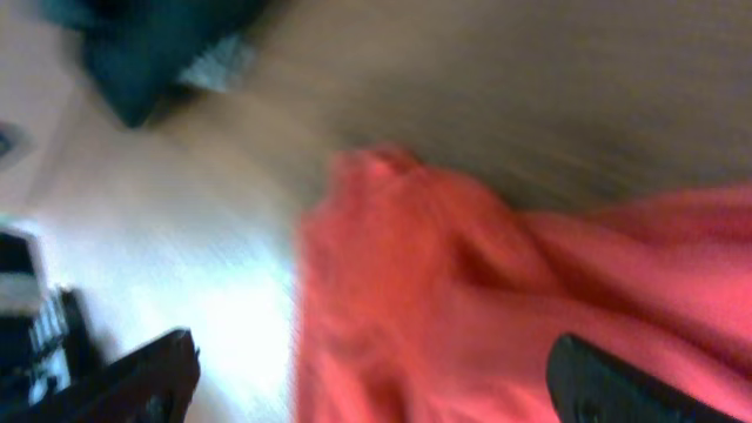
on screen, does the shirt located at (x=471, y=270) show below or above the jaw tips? above
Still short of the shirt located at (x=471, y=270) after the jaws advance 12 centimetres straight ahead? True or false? false
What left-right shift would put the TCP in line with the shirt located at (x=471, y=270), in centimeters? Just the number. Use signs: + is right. +4.1
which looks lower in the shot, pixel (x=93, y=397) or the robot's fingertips pixel (x=93, y=397)
